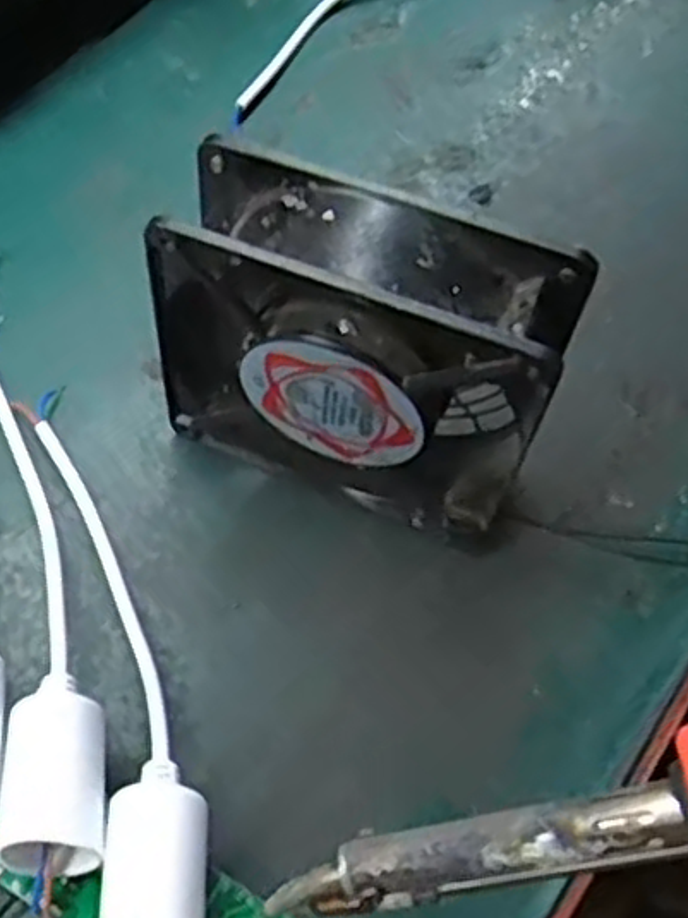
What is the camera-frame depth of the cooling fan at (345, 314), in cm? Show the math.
Opposite edges: (143, 238), (561, 378)
Actual span across the line of sight ≈ 14.1 cm
Span in pixels = √((561 - 143)² + (378 - 238)²) = 441 px
Focal length ≈ 1040 px
Distance from the camera = focal length · actual span / span in pixels = 1040 · 14.1 / 441 = 33.3 cm
